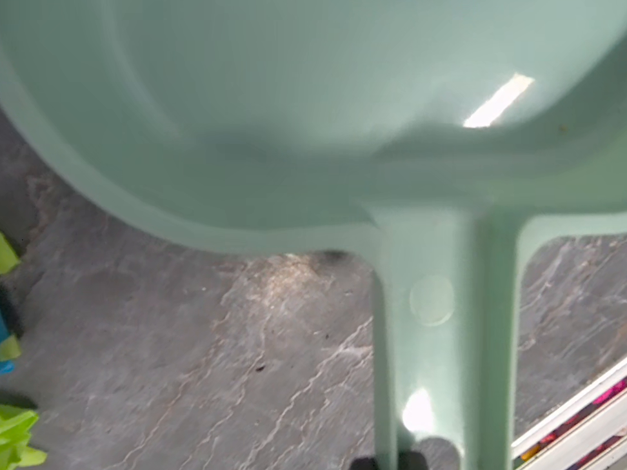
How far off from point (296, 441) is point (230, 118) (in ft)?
0.37

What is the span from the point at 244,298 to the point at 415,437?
0.06 m

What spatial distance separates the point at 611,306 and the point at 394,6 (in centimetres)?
12.5

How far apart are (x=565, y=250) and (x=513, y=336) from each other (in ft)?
0.23

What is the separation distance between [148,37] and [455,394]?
0.09m

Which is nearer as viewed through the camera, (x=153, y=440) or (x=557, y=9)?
(x=557, y=9)

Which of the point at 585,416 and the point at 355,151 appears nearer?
the point at 355,151

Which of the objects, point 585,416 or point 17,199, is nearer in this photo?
point 17,199

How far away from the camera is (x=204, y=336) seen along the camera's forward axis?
13.5cm

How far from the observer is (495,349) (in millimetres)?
82

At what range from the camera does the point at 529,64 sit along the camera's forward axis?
0.321 feet

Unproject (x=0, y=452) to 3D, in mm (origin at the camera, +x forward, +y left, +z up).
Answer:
(135, 85, -57)

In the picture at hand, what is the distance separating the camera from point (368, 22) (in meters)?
0.10

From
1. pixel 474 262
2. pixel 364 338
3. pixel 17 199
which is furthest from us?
pixel 364 338

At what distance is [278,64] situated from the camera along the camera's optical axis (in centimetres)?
9.8

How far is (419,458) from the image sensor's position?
0.08 meters

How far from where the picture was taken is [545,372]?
0.16 meters

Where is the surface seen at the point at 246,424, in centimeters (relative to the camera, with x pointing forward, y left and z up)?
(15.3, 2.1, -6.0)

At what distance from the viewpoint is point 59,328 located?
0.429 ft

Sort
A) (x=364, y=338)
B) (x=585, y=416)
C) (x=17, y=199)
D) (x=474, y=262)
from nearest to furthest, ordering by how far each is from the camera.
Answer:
1. (x=474, y=262)
2. (x=17, y=199)
3. (x=364, y=338)
4. (x=585, y=416)

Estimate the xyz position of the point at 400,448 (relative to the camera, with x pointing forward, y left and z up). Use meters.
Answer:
(0.088, -0.019, -0.041)

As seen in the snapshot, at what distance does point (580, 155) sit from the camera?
0.10 meters
